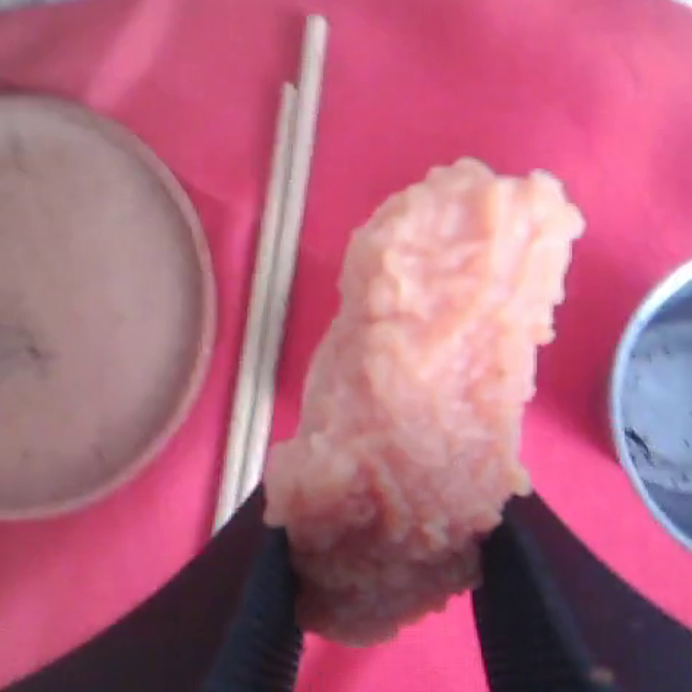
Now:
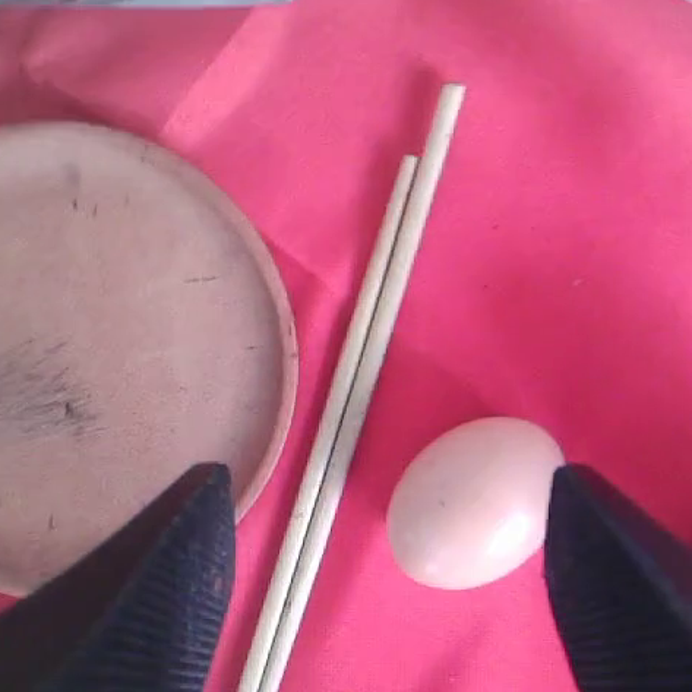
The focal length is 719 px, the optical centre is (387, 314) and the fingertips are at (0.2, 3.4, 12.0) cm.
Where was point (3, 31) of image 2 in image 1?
out of view
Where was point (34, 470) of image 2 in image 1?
[10, 409]
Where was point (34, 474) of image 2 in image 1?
[10, 413]
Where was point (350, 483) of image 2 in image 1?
[279, 387]
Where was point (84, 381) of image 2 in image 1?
[42, 323]
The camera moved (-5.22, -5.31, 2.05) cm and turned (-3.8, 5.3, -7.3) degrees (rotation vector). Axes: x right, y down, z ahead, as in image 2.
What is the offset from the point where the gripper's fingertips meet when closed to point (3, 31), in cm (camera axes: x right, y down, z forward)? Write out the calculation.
Match in image 1: out of view, so can't triangulate
Estimated depth ≈ 23.5 cm
Right of the camera ≈ -12.4 cm
Down from the camera ≈ -9.2 cm
Offset = (right, down, depth) - fingertips = (-12.4, -9.2, 23.5) - (0.2, 3.4, 12.0) = (-12.6, -12.6, 11.5) cm
Would closing now pinch that exact spot? no
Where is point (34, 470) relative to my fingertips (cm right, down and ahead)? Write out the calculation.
Match in image 1: (10, 409)
Lens distortion: small
Without the rotation = (10, 409) rotated by (3.8, -5.3, 7.3) degrees = (-84, 309)
Shift in y = 309 - 470 = -161 px
Pixels from centre = 309 - 314 = -5 px
Depth = (focal length × move down - pixels from centre × move ahead) / shift = (719 × (-5.31) - (-5) × 2.05) / (-161) = (-3817.89 - (-10.25)) / (-161) = -3807.64 / (-161) = 23.6 cm
Right of the camera = (x - centre x) × depth / focal length = (34 - 387) × 23.6 / 719 = -11.6 cm
Down from the camera = (y - centre y) × depth / focal length = (470 - 314) × 23.6 / 719 = 5.1 cm
Offset = (right, down, depth) - fingertips = (-11.6, 5.1, 23.6) - (0.2, 3.4, 12.0) = (-11.8, 1.7, 11.6) cm
Would closing now pinch that exact spot? no
